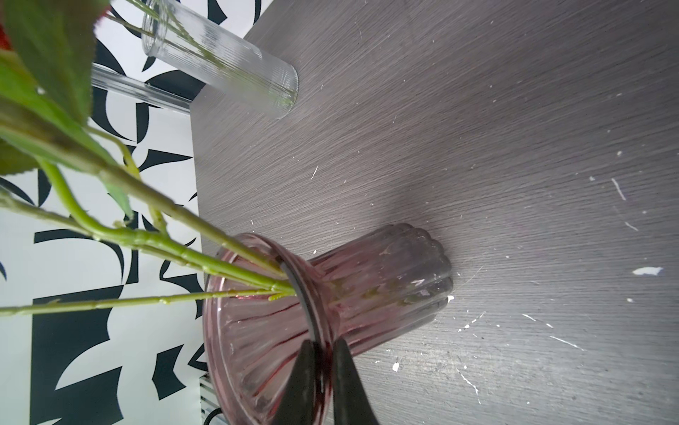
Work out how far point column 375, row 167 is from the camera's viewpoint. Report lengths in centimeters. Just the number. 31.1
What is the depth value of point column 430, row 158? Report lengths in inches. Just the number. 10.5
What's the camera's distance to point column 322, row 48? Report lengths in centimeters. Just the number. 37.2
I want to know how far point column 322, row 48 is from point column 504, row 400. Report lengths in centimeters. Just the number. 46.5
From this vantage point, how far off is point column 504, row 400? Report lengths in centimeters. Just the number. 22.1
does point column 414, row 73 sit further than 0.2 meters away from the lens Yes
